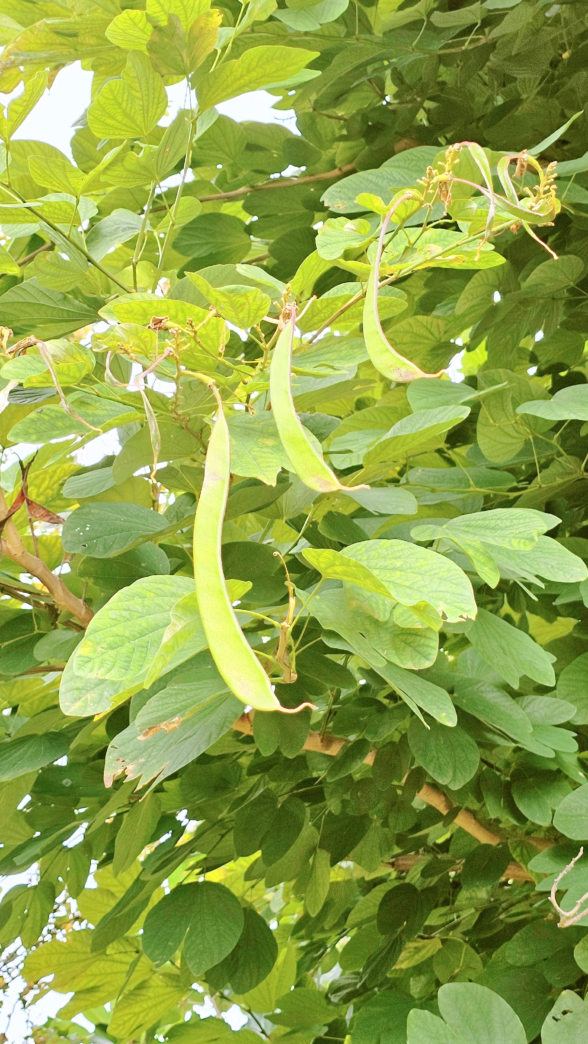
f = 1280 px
Relative to the camera, the curved seed pod @ (213, 583) sits at a depth of 77.1cm.
The distance of point (115, 665) from the curved seed pod @ (213, 583) is about 16.9cm.
Measured from the camera, point (115, 665) is 90.6cm away.
Seen from the camera, point (231, 313) lies at a depth of 109.6cm.
